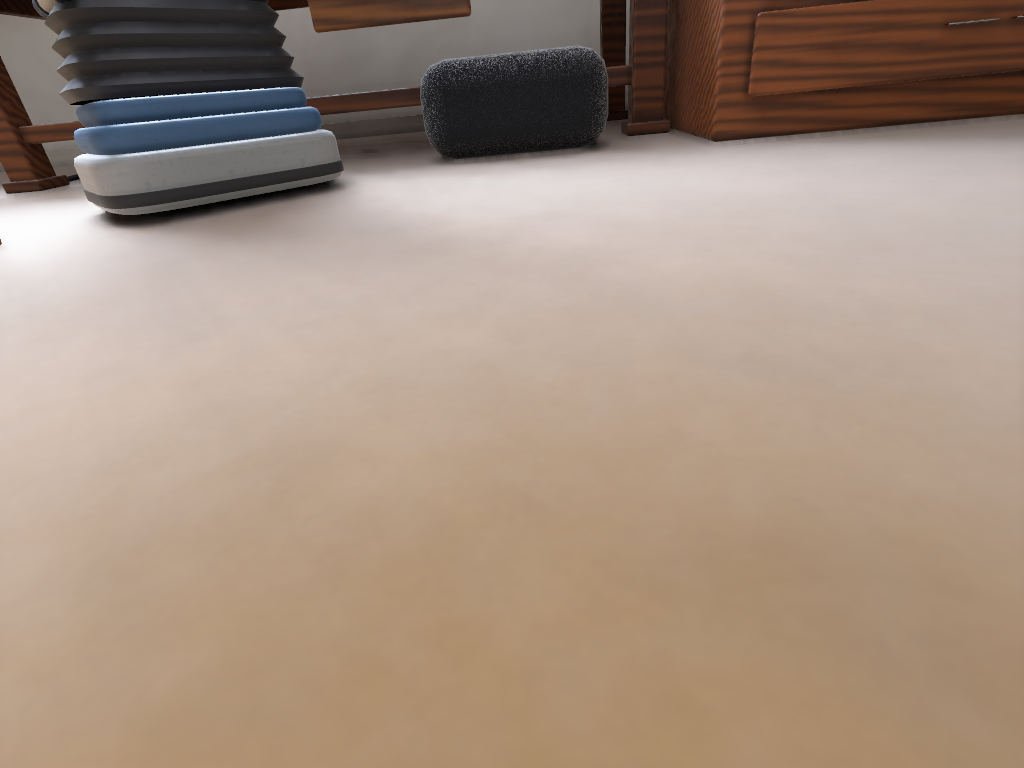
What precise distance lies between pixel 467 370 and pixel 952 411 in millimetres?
315

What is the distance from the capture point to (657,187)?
101.7 centimetres

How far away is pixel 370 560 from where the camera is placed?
256 mm

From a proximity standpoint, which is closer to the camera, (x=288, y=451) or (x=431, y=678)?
(x=431, y=678)

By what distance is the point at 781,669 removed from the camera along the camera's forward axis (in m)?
0.193

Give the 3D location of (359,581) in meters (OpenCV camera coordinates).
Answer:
(-0.070, 0.090, 0.245)

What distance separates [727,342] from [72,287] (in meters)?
0.856

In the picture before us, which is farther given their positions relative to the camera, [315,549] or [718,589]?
[315,549]

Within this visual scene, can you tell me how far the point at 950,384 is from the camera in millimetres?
344

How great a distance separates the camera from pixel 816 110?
1487 mm

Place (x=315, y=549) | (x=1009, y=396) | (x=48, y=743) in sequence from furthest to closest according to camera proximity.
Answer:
1. (x=1009, y=396)
2. (x=315, y=549)
3. (x=48, y=743)

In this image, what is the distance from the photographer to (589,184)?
3.645 feet

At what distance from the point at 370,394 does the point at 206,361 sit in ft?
0.621

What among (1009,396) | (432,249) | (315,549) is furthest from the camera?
(432,249)

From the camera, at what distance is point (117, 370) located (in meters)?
0.481

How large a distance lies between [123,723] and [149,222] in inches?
50.22

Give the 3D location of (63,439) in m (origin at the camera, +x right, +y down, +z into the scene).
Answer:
(-0.320, 0.040, 0.382)

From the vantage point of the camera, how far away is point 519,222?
0.860 meters

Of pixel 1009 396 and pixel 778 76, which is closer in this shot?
pixel 1009 396

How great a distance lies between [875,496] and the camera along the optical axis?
0.263 meters

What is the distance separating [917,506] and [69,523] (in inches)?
17.44

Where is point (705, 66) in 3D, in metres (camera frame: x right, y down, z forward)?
(0.559, -0.917, 1.548)

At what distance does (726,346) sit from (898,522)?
19.4cm
